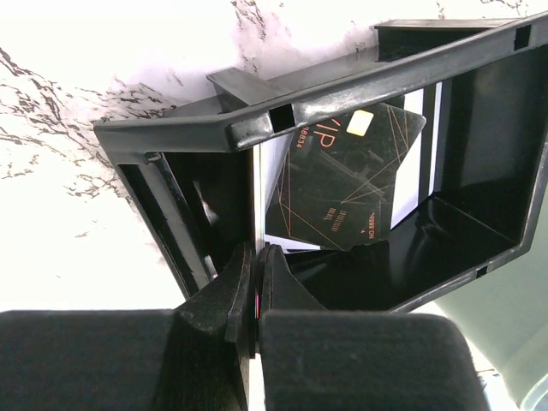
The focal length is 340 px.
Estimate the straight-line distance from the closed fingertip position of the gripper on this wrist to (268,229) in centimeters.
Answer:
2.9

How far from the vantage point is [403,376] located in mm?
30

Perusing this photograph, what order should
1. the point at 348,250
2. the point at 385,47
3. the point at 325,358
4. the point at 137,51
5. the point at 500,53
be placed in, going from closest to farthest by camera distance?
the point at 325,358, the point at 500,53, the point at 137,51, the point at 385,47, the point at 348,250

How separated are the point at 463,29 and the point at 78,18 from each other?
14.7 centimetres

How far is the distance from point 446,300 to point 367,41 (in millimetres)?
206

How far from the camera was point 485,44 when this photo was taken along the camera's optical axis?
107 millimetres

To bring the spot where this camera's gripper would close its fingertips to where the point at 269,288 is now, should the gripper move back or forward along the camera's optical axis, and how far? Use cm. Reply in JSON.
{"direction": "back", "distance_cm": 5.6}

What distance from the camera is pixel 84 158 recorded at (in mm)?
153

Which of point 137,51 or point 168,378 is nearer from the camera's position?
point 168,378

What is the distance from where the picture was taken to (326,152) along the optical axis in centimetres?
15.5

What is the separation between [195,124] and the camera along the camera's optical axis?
9.4 cm

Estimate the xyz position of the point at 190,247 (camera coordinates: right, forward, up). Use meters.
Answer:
(-0.036, 0.139, -0.016)

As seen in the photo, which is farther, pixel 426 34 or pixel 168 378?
pixel 426 34

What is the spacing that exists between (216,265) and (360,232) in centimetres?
8.5

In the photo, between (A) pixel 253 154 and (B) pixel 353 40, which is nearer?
(A) pixel 253 154

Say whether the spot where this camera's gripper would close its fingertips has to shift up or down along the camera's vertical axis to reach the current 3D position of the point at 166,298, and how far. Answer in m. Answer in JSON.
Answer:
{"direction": "down", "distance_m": 0.035}

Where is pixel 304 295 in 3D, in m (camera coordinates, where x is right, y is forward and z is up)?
(0.007, 0.087, -0.022)

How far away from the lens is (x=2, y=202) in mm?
149

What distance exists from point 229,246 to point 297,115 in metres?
0.071

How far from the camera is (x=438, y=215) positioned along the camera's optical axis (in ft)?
0.667

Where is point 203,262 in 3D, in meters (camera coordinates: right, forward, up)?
(-0.031, 0.140, -0.022)

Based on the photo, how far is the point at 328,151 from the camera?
155mm

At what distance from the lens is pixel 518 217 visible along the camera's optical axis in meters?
0.170

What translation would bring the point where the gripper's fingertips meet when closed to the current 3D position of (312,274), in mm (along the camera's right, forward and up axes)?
(26, 36, -17)

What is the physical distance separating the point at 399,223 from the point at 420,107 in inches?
2.67

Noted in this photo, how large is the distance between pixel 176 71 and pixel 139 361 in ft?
0.476

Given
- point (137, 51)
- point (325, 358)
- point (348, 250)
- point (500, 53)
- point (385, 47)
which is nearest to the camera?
point (325, 358)
